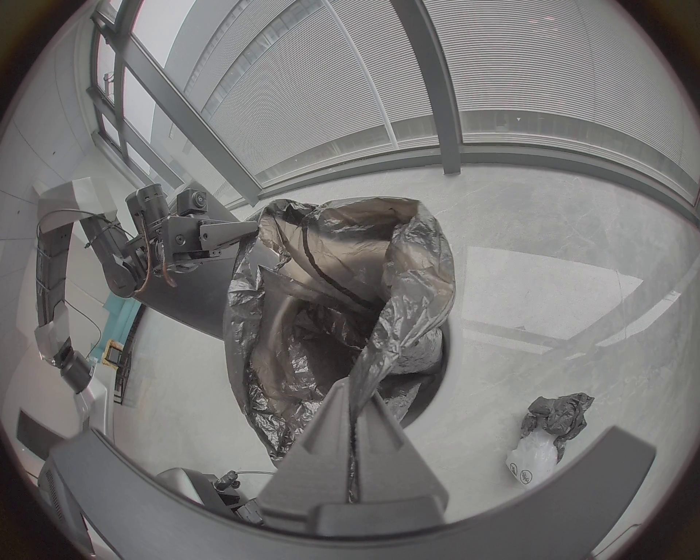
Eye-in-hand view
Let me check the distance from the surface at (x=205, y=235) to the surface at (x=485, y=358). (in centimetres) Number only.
48.0
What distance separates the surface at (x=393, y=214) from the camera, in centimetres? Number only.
12.0
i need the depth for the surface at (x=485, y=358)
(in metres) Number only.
0.301
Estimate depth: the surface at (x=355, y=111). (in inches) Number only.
25.9
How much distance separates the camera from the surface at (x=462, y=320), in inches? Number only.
14.2
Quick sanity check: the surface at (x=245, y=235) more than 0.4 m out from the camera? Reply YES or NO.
NO
